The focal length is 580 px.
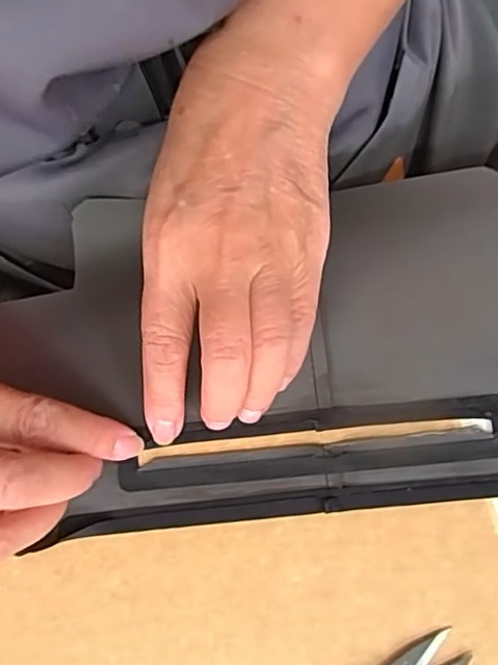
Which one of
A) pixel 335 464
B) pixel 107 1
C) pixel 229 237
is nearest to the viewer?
pixel 107 1

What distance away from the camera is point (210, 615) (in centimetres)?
24.0

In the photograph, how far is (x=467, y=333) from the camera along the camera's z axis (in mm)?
270

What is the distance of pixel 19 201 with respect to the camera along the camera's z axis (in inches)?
12.02

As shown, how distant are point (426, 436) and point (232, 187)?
0.136m

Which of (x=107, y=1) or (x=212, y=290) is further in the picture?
(x=212, y=290)

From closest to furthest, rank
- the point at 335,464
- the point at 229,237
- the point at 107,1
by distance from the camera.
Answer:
the point at 107,1 < the point at 229,237 < the point at 335,464

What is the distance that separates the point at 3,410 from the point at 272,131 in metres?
0.148

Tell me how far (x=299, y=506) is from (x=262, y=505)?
1.7cm

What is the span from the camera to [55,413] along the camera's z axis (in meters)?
0.236

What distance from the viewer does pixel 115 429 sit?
0.825ft

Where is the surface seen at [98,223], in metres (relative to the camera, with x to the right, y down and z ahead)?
(-0.074, -0.053, 0.300)

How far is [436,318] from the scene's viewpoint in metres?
0.274

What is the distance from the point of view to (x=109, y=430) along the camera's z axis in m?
0.248

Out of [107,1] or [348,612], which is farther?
[348,612]

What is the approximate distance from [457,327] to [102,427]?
0.549ft

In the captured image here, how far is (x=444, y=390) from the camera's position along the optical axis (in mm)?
262

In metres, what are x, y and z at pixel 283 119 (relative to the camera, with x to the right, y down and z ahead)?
(0.014, -0.081, 0.233)

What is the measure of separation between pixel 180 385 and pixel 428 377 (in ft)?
0.371

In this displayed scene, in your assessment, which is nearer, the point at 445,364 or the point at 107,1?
the point at 107,1

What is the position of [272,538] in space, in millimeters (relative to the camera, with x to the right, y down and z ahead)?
(11, 91, 249)

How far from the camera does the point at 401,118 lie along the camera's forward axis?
357mm

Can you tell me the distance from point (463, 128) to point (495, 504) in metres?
0.267
